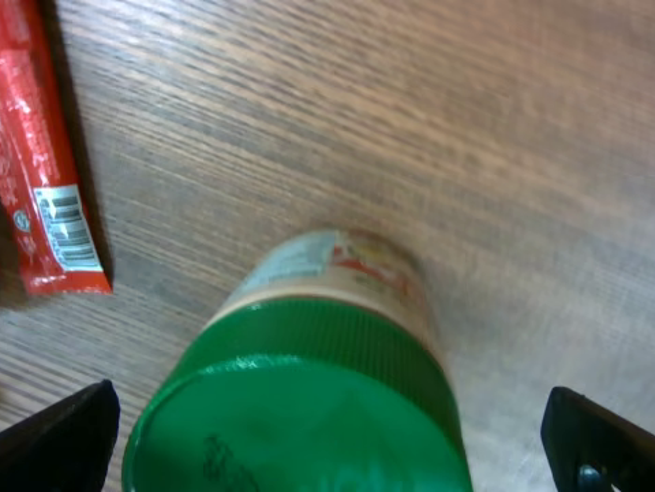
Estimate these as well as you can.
I'd like to know how much farther the point at (145, 204) is than the point at (441, 111) from where the camera is. (in cm) Digits only.
2.1

Now find how far the point at (612, 212) is from the point at (441, 111). (in cm) Digits only.
6.3

distance the point at (459, 48) and the point at (160, 105)
(in cm) Digits only.
9.6

Quick one: depth of the point at (612, 212) (cm)? Digits only.
13.8

Could you estimate how far the point at (459, 48) is from the camera (cm)? Digits only.
13.0

Find the real distance, not the image one, between the point at (104, 90) and the point at (229, 185). (in cm) Digits only.
5.2

